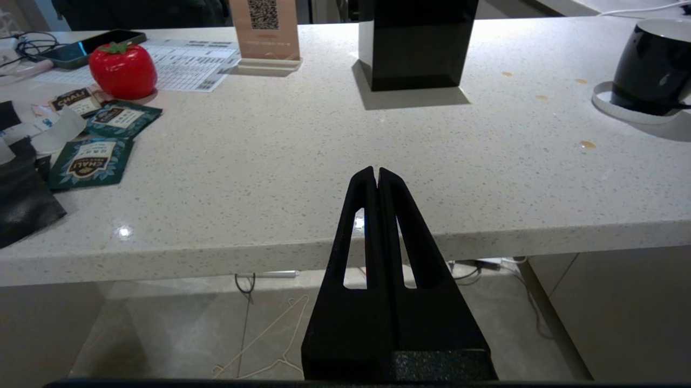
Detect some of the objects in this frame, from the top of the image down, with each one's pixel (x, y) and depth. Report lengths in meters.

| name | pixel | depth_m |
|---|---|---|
| black box | [404, 44] | 0.466 |
| black smartphone | [75, 55] | 0.607 |
| white printed paper | [195, 66] | 0.587 |
| red tomato-shaped timer | [123, 71] | 0.465 |
| black mug | [652, 76] | 0.415 |
| white coaster | [601, 96] | 0.476 |
| green tea bag packet | [117, 118] | 0.443 |
| white printed paper | [36, 120] | 0.434 |
| green tea bag packet | [94, 161] | 0.375 |
| black plastic bag | [27, 206] | 0.326 |

